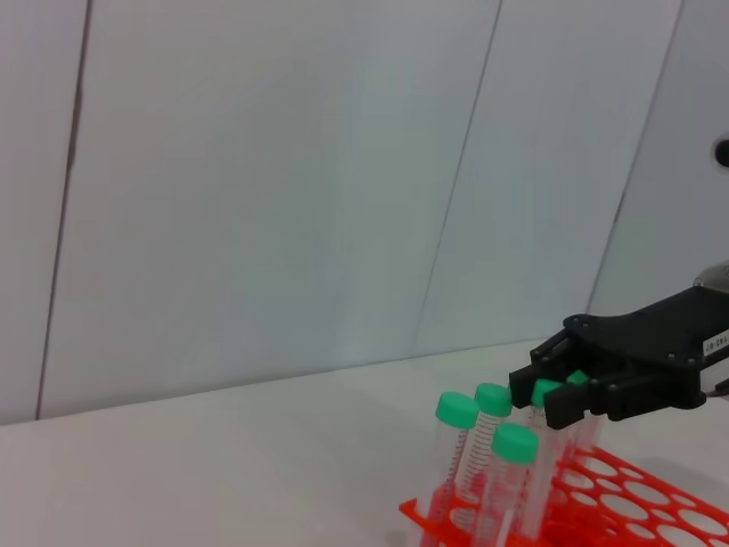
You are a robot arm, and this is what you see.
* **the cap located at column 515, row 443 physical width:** 2cm
